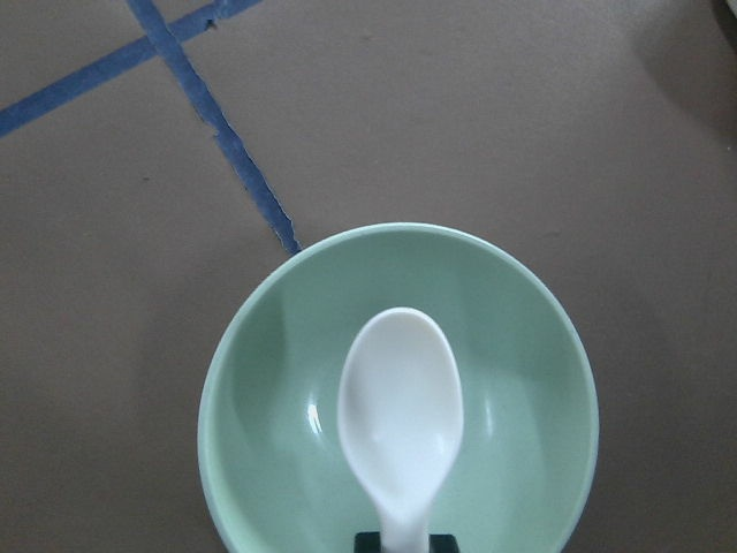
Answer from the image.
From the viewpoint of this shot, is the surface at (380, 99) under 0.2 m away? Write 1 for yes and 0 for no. 0
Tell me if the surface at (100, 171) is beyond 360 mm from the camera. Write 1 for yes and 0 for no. 0
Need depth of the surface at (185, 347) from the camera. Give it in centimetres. Maybe 22.3 cm.
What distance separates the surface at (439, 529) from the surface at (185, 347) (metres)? I get 0.129 m.
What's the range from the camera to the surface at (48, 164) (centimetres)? 22.1 cm or so.
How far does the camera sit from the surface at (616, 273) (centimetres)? Maybe 25.6 cm.
